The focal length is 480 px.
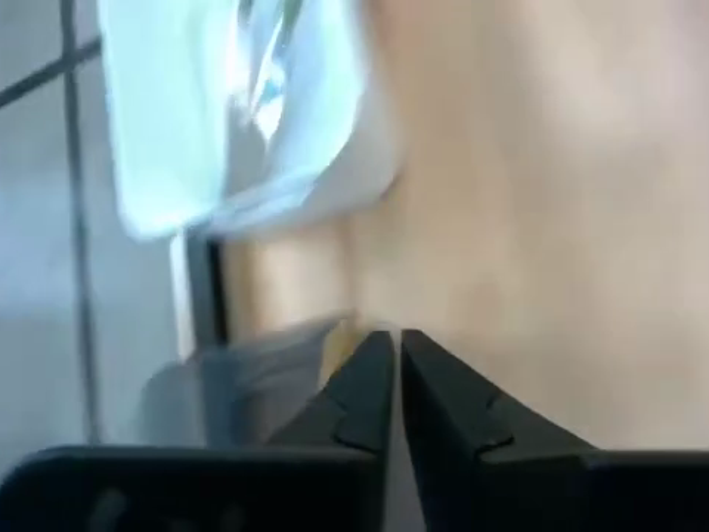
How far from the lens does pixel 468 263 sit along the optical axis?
0.822ft

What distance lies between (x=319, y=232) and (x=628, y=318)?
170 millimetres

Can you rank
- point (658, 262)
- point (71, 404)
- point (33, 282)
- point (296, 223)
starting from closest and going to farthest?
point (658, 262)
point (296, 223)
point (71, 404)
point (33, 282)

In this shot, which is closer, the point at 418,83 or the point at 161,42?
the point at 418,83

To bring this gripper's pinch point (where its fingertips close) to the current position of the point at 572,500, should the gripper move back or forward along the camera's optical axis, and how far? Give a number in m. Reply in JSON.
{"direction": "back", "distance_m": 0.070}

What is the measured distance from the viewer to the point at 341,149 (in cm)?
19.6

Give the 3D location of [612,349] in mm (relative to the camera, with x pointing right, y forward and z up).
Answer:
(119, 219, -38)

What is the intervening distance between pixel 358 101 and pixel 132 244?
1.61 metres

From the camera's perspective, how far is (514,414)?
0.07 meters

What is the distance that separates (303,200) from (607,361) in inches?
6.35

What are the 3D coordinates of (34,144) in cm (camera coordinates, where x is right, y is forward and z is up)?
(-128.6, 191.4, 49.0)

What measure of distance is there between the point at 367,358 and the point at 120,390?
1.75 meters

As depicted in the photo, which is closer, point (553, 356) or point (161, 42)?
point (553, 356)

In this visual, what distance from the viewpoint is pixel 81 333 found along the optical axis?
5.581 ft

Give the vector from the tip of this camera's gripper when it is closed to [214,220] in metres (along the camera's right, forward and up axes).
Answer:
(-0.078, 0.124, 0.042)

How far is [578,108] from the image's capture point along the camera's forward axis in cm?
23.3

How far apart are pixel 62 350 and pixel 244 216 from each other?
72.61 inches

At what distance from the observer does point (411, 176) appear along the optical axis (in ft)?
0.88

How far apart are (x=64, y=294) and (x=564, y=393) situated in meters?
1.93

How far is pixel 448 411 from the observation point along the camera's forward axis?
6.8cm

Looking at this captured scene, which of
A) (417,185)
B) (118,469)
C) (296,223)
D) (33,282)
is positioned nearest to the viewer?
(118,469)

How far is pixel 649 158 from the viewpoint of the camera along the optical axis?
0.22 m

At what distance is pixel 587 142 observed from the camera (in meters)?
0.23

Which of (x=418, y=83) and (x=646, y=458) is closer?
(x=646, y=458)

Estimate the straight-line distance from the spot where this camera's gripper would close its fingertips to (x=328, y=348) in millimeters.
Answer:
93

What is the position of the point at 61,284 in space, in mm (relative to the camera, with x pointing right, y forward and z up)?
(-1091, 1770, -69)

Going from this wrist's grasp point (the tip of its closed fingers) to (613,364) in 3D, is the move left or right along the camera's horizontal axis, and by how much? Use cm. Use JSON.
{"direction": "right", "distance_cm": 10.9}
